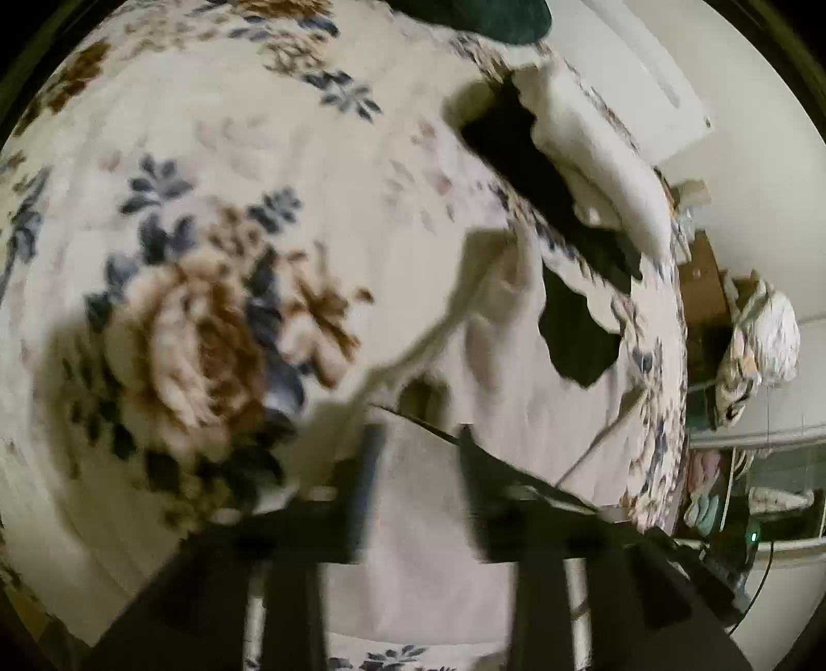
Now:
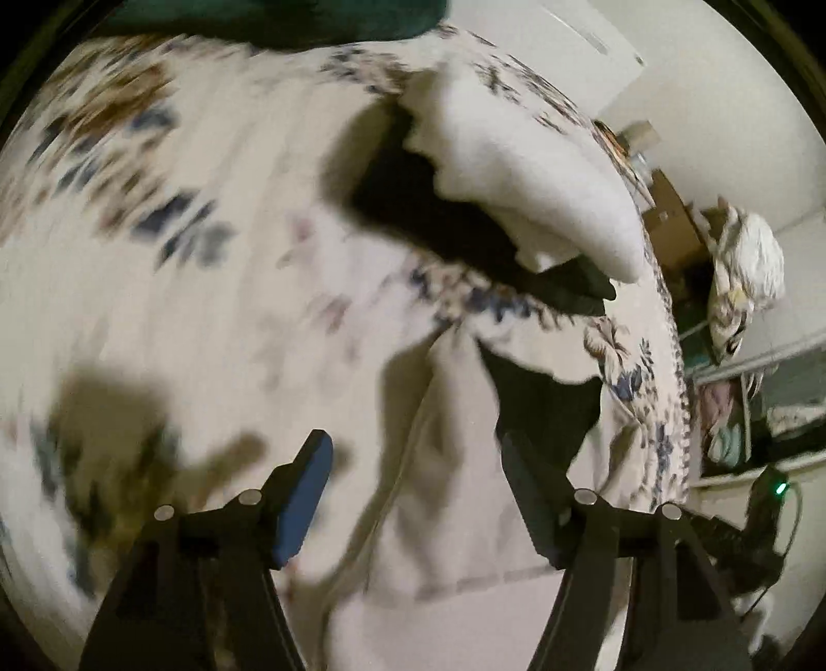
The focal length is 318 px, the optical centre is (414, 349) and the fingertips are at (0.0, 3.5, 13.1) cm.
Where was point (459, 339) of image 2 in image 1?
[524, 243]
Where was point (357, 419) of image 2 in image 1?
[443, 255]
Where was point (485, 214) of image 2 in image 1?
[555, 170]
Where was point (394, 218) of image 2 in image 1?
[488, 152]
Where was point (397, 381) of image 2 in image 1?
[476, 245]
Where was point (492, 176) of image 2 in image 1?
[570, 136]
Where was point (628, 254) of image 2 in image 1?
[657, 231]
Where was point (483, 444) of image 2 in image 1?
[531, 321]
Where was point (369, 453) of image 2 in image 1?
[445, 284]
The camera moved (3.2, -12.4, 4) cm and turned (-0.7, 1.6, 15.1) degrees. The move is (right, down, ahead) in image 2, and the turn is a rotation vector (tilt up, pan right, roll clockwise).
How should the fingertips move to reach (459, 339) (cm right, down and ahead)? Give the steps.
In image 1: (524, 243)
Lens distortion: too large to triangulate
Estimated depth ≈ 25.0 cm
Right of the camera = (x − centre x) × depth / focal length = (459 − 414) × 25.0 / 318 = 3.5 cm
Down from the camera = (y − centre y) × depth / focal length = (339 − 349) × 25.0 / 318 = -0.8 cm
From the fingertips = (right, down, depth) − fingertips = (3.5, -0.8, 25.0) − (0.0, 3.5, 13.1) = (3.5, -4.3, 11.9) cm
Between the fingers? no
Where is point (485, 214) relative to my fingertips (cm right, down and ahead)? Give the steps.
In image 1: (555, 170)
Lens distortion: too large to triangulate
Estimated depth ≈ 25.6 cm
Right of the camera ≈ 6.1 cm
Down from the camera ≈ -11.9 cm
From the fingertips = (right, down, depth) − fingertips = (6.1, -11.9, 25.6) − (0.0, 3.5, 13.1) = (6.1, -15.4, 12.5) cm
Between the fingers? no
